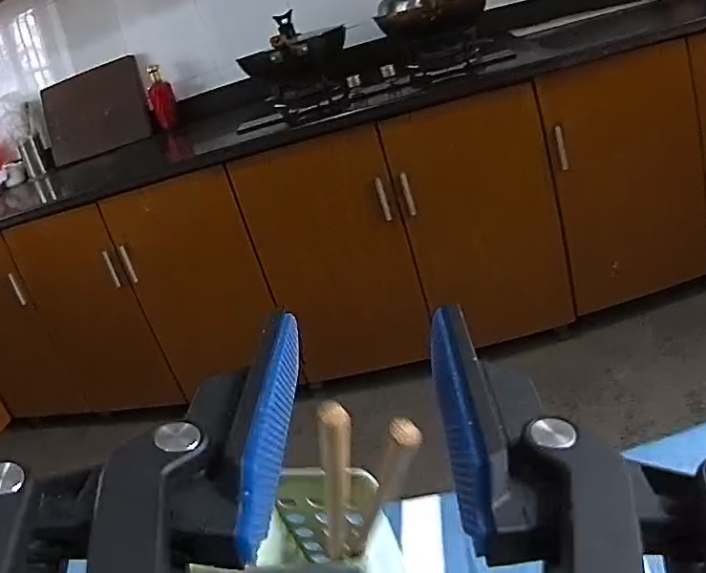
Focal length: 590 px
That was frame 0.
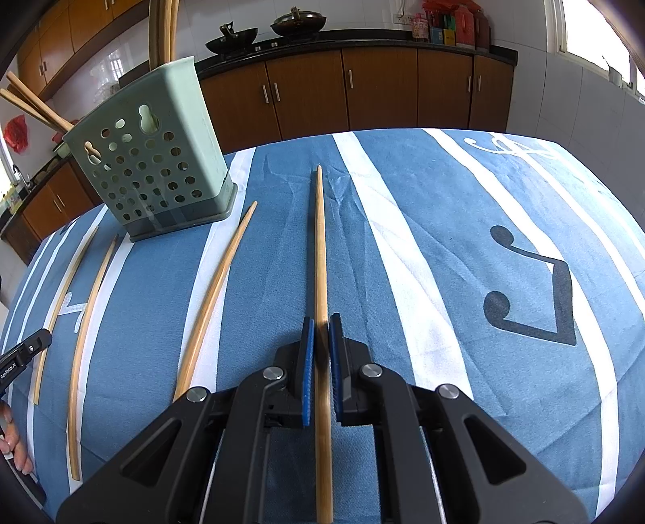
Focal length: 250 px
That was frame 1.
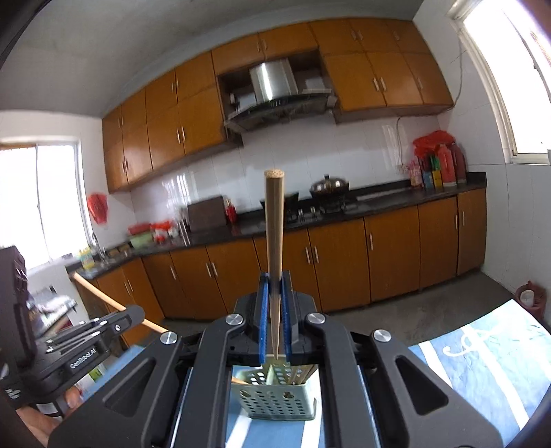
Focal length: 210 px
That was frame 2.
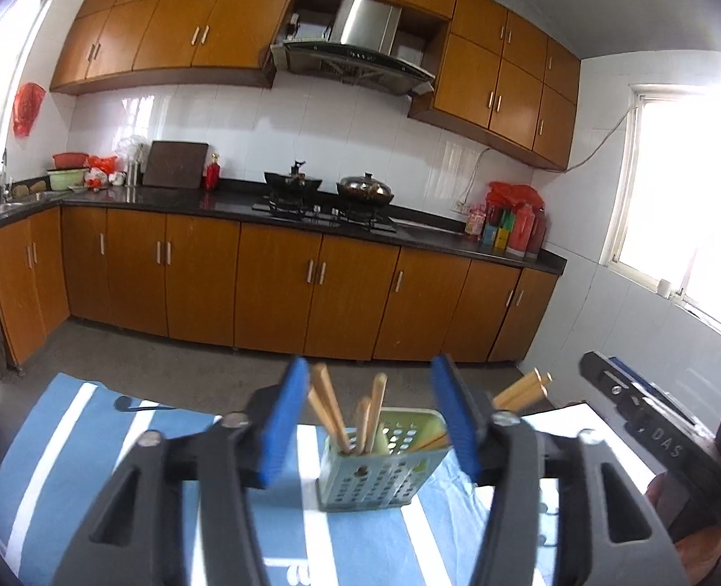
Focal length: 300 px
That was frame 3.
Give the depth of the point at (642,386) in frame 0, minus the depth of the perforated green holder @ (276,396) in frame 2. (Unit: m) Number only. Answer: 1.06
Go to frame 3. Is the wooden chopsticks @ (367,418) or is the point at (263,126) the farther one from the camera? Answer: point at (263,126)
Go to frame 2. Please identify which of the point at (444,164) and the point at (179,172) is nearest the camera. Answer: point at (444,164)
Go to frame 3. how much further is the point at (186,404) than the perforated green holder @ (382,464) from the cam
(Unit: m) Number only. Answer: 0.85
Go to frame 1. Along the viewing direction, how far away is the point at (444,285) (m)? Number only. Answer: 0.14
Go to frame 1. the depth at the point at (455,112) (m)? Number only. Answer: 1.17
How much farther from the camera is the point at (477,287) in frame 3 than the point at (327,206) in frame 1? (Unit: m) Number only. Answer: 1.44
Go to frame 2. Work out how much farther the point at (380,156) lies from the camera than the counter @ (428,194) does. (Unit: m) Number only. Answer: 0.45
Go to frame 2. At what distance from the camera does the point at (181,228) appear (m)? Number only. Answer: 2.11
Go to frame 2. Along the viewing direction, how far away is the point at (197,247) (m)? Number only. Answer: 1.57
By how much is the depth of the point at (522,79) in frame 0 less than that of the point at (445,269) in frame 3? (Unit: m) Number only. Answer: 0.30
